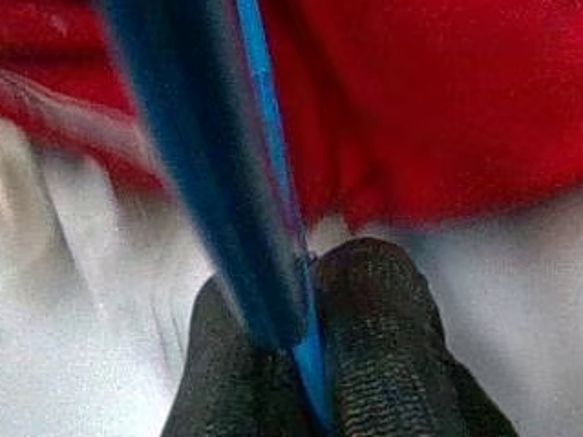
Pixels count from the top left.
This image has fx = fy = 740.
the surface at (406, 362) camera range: 67 mm
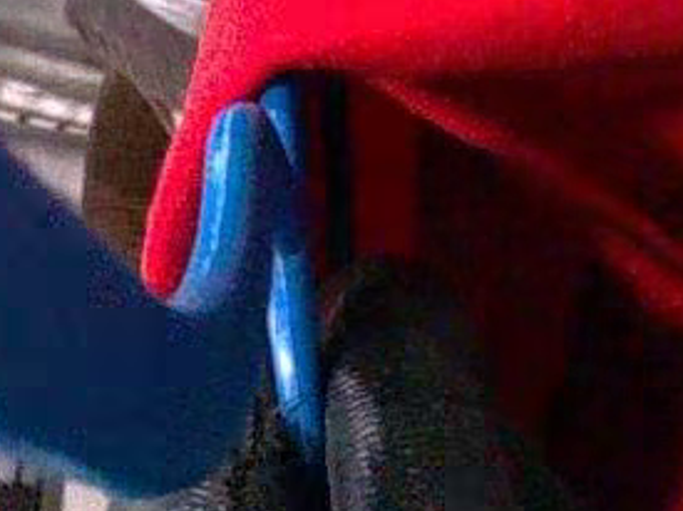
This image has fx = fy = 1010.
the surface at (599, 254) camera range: 119 mm
